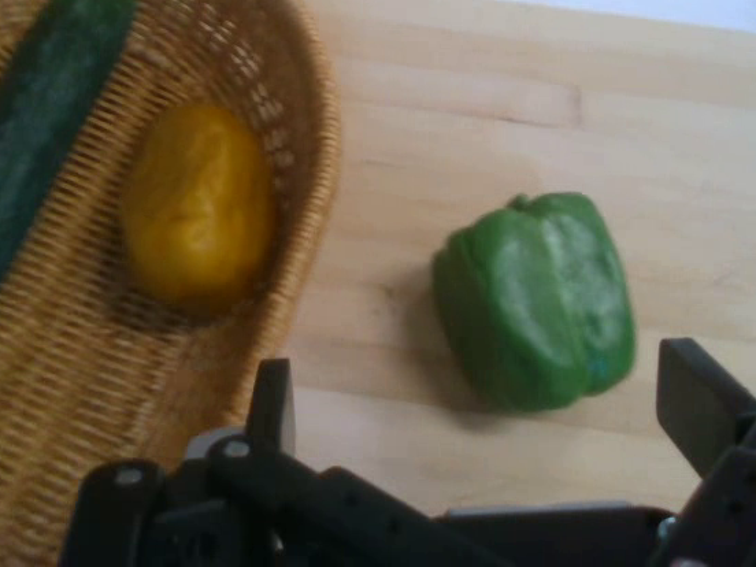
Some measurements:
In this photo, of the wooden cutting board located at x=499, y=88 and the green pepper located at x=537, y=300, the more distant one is the wooden cutting board.
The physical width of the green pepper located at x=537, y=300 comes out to 3.0in.
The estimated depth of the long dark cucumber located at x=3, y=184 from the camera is 13.3in.
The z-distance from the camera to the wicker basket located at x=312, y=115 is 12.9in.
